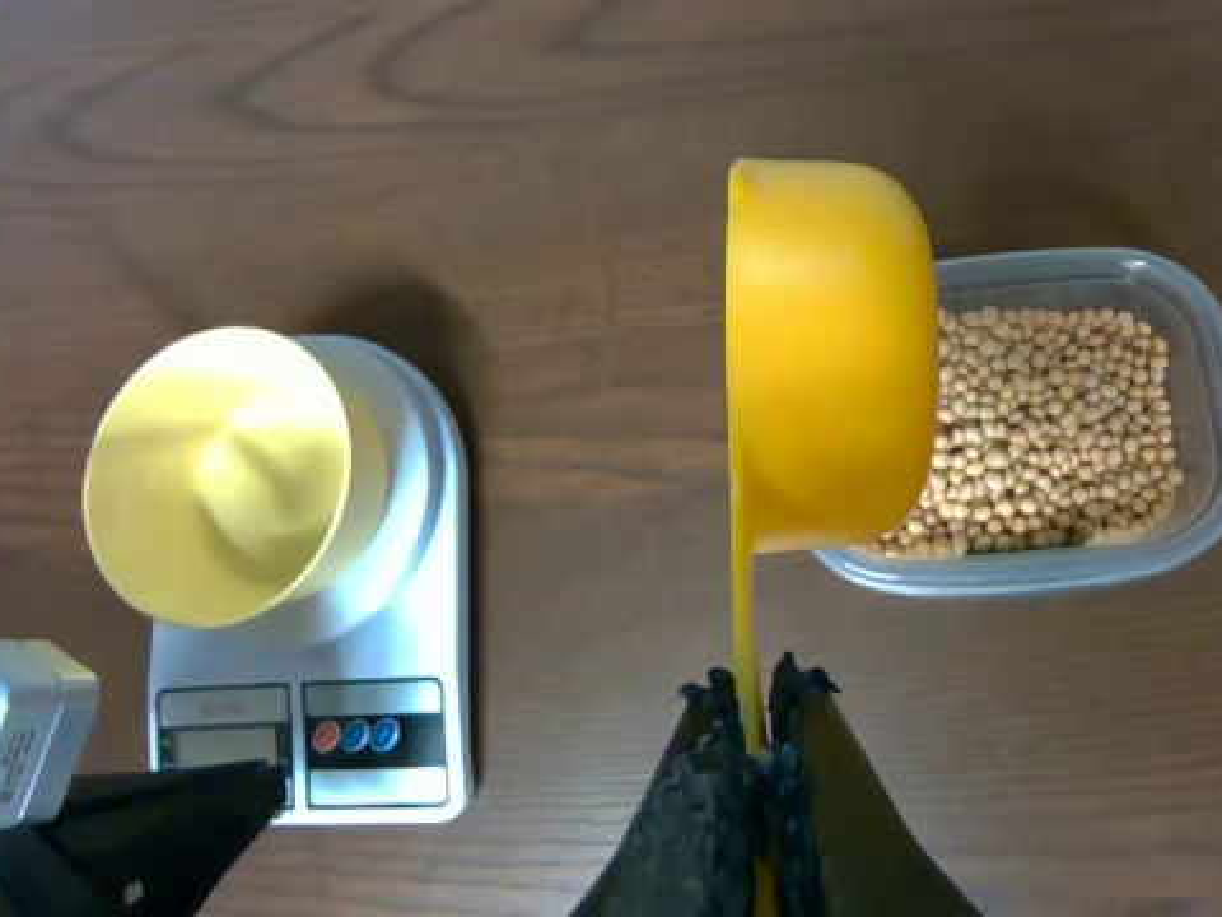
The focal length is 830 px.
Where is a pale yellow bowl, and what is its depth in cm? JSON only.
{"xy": [238, 462], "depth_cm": 36.7}
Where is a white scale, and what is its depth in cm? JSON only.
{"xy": [316, 689], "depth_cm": 36.3}
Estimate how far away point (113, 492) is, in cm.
33.4
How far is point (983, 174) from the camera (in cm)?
38.2
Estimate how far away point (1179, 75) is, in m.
0.377
